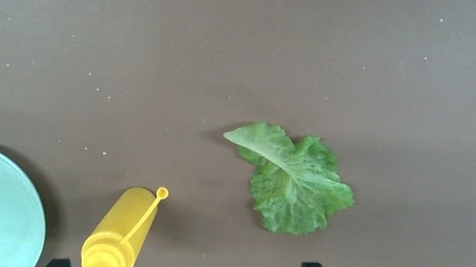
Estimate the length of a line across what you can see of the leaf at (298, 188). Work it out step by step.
Physical span ≈ 13.9 cm
Opposite edges: (271, 125), (316, 229)
Span in the image = √((316 − 271)² + (229 − 125)²) = 113 px
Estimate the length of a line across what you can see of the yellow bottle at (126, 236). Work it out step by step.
Physical span ≈ 4.4 cm
Opposite edges: (99, 223), (141, 244)
Span in the image = √((141 − 99)² + (244 − 223)²) = 47 px
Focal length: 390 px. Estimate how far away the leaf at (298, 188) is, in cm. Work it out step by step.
Depth = focal length × physical span ÷ span in the image = 390 × 13.9 ÷ 113 = 48.0 cm
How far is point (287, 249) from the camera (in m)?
0.487
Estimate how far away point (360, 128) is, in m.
0.464
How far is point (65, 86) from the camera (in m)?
0.457
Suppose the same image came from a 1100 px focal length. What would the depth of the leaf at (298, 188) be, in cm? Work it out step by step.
Depth = focal length × physical span ÷ span in the image = 1100 × 13.9 ÷ 113 = 135.3 cm
